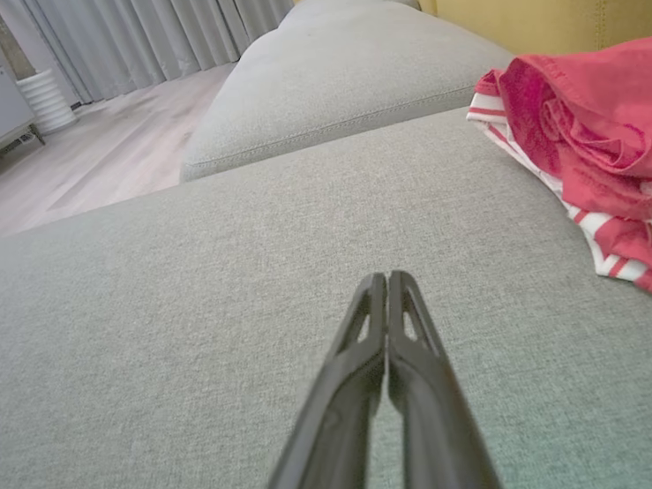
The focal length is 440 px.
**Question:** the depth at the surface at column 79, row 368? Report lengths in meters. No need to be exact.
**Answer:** 0.24 meters

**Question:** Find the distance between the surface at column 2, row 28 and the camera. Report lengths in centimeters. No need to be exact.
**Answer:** 293 centimeters

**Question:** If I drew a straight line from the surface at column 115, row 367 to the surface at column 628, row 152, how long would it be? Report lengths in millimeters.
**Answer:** 259 millimeters

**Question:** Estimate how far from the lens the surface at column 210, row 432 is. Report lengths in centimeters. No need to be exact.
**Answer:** 18 centimeters

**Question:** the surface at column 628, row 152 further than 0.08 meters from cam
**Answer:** Yes

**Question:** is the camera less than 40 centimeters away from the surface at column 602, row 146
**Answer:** Yes

